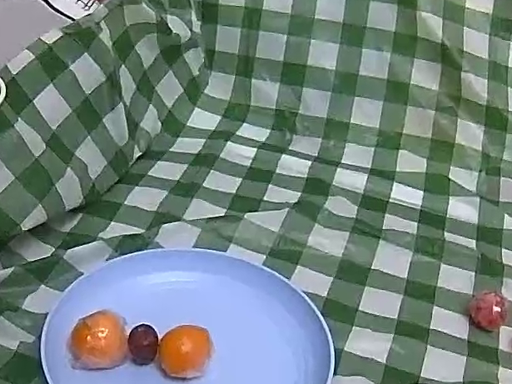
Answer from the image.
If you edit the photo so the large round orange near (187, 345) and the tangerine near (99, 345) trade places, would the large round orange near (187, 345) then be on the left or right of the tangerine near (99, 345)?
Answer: left
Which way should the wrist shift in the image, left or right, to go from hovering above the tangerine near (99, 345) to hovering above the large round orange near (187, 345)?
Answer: right
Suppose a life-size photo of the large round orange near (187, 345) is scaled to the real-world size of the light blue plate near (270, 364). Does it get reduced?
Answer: no
